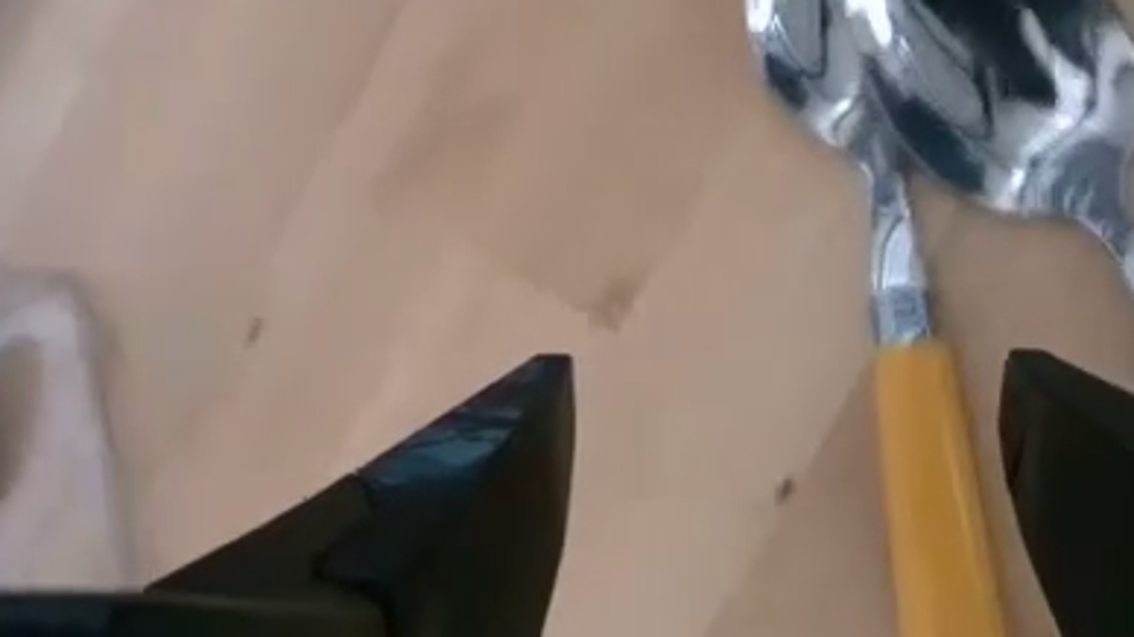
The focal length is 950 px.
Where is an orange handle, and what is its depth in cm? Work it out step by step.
Position in the image: (951, 615)
Edge pixels: (891, 558), (990, 546)
Size in the image = √((990 - 891)² + (558 - 546)²) = 100 px
Physical size ≈ 1.6 cm
Distance = focal length · physical size / size in the image = 950 · 1.6 / 100 = 15.2 cm
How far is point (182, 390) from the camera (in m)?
0.234
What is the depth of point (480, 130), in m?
0.211
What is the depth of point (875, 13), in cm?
16.1
